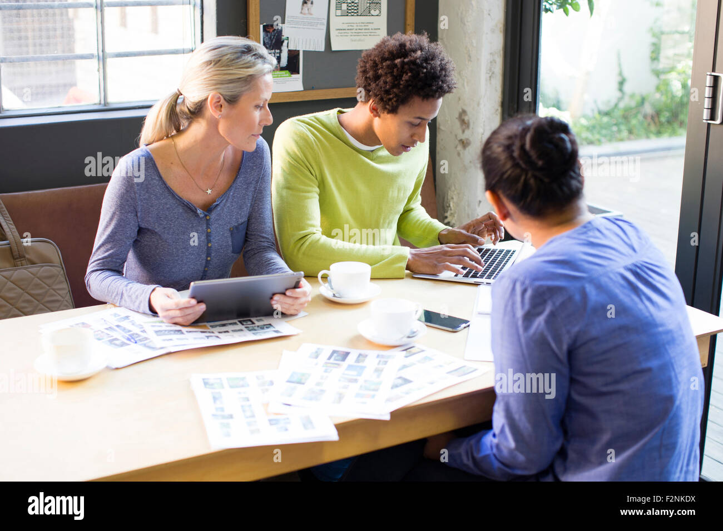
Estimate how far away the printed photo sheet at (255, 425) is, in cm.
130.4
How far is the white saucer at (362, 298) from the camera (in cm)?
189.3
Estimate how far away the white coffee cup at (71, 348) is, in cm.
141.9
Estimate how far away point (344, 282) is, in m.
1.870
